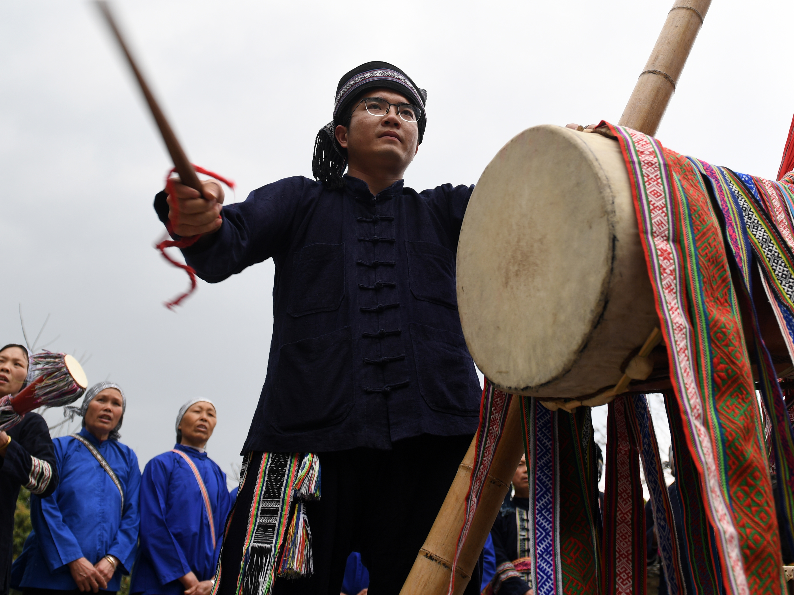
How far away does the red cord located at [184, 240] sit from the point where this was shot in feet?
8.7 feet
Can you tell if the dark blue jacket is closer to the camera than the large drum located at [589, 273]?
no
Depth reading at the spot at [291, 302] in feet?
9.6 feet
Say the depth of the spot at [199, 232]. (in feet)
8.7 feet
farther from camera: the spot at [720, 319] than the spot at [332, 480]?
no
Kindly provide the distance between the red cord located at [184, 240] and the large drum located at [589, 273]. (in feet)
3.3 feet
